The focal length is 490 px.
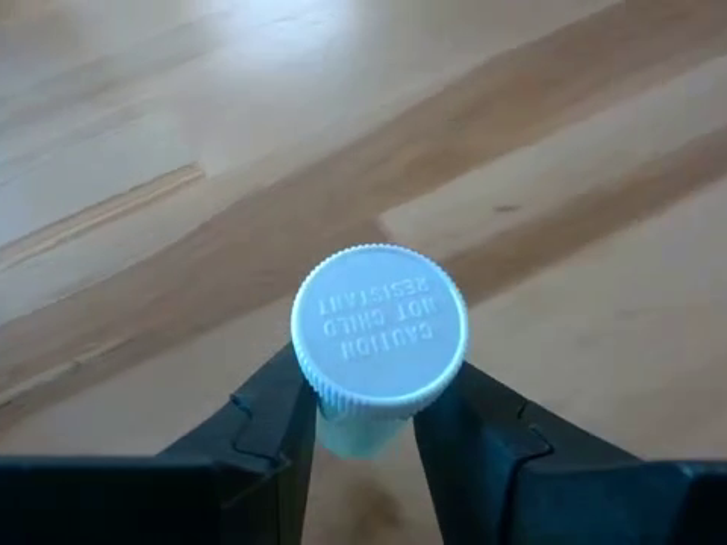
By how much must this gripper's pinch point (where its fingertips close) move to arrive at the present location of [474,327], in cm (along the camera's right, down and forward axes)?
(3.3, -0.3, 4.6)

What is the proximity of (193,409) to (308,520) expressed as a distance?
0.05m

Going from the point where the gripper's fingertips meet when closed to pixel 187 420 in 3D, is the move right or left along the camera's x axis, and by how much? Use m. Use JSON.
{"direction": "left", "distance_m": 0.055}

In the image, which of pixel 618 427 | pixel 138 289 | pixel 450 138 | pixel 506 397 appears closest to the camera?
pixel 506 397

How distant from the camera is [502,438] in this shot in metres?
0.07

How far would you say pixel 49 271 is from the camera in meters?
0.17

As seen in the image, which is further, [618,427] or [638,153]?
[638,153]

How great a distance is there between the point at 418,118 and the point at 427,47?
0.04 m

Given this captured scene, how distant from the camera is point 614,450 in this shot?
65 millimetres

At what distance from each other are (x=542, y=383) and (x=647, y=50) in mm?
148

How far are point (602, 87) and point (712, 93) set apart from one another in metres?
0.04

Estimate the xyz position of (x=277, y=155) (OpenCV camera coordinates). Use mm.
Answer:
(-33, -45, 187)

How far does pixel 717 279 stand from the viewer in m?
0.16

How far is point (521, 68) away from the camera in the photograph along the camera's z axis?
202 millimetres

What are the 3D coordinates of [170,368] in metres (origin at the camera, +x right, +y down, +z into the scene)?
(-0.062, 0.031, 0.151)

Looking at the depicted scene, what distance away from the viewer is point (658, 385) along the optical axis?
0.484 feet

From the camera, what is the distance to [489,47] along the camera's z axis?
0.683ft

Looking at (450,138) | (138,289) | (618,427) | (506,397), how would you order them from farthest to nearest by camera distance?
(450,138) → (138,289) → (618,427) → (506,397)

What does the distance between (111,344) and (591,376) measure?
150mm

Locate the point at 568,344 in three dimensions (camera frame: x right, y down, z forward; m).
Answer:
(0.062, 0.022, 0.153)

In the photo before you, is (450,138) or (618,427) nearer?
(618,427)

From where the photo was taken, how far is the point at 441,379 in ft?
0.24

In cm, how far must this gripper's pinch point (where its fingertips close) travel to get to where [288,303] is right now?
5.8

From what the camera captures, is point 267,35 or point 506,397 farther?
point 267,35

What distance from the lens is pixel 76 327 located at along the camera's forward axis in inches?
6.20

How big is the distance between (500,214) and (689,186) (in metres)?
0.07

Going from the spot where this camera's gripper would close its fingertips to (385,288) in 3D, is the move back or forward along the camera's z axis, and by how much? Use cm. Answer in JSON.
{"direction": "back", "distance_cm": 3.1}
